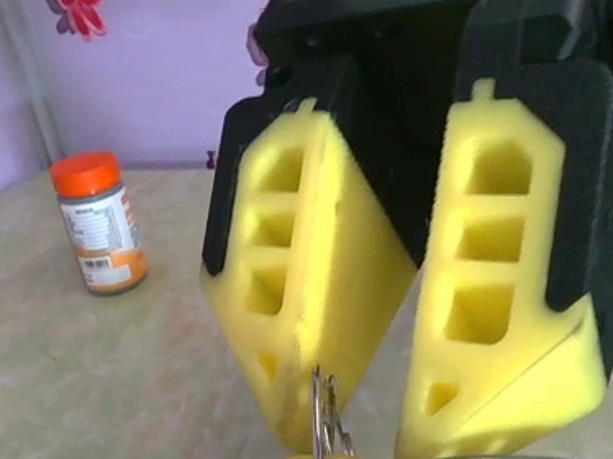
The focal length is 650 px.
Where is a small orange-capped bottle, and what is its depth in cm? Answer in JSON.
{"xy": [87, 179], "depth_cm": 49.0}
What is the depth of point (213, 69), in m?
0.780
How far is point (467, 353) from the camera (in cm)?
9.9
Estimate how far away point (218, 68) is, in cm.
77.7
